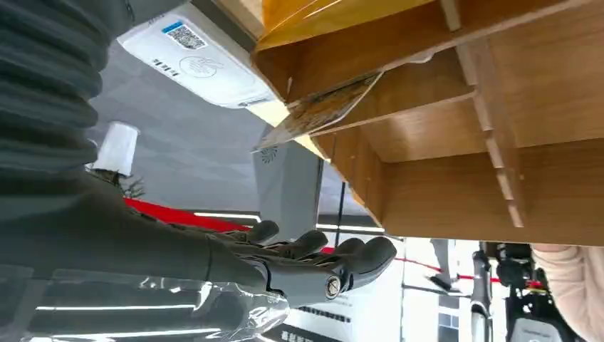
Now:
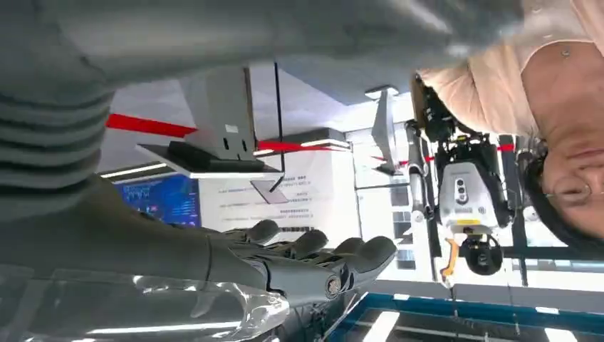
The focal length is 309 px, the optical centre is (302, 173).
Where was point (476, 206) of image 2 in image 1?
out of view
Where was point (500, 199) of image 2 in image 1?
out of view
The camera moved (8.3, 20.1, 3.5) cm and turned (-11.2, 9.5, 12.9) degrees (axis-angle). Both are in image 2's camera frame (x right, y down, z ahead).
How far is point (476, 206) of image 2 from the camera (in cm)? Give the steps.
In image 1: out of view, so can't triangulate
Depth ≈ 154.7 cm
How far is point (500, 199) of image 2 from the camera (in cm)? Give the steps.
In image 1: out of view, so can't triangulate
Depth ≈ 152.3 cm
